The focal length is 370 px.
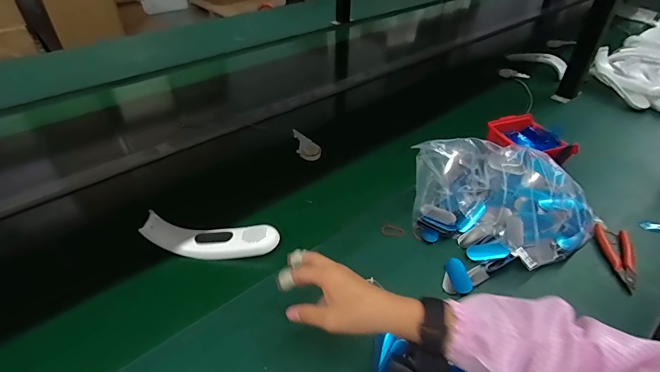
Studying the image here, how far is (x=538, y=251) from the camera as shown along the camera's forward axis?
0.541 meters

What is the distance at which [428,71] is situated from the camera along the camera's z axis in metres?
1.580

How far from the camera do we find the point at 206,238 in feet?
1.887

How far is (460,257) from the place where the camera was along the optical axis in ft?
1.848

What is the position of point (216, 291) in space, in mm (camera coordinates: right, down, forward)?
(-218, 204, 720)

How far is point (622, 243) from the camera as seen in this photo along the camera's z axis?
1.880ft

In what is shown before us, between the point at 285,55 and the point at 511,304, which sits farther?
the point at 285,55

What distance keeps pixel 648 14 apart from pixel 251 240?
5.954 feet

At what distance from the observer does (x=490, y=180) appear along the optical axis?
1.909 ft

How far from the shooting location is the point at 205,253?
0.562 metres

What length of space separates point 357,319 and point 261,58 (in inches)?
100.51

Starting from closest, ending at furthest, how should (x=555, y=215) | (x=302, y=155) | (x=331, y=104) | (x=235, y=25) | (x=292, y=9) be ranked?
(x=555, y=215), (x=302, y=155), (x=331, y=104), (x=292, y=9), (x=235, y=25)

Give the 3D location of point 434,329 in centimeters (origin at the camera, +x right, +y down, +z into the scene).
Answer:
(9.9, 13.7, 35.6)

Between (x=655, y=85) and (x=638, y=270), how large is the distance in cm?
67.5

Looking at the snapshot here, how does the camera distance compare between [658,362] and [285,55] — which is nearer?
[658,362]

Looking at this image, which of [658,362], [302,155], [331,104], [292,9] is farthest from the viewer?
[292,9]

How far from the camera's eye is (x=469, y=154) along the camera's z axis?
1.879ft

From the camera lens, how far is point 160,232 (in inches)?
22.02

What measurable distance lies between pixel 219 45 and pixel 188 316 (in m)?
2.210

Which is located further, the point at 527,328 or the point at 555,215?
the point at 555,215

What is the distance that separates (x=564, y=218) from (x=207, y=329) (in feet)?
1.755

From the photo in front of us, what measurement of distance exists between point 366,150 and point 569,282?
1.449 metres

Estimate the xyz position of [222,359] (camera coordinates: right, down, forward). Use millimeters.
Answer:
(-145, 235, 505)
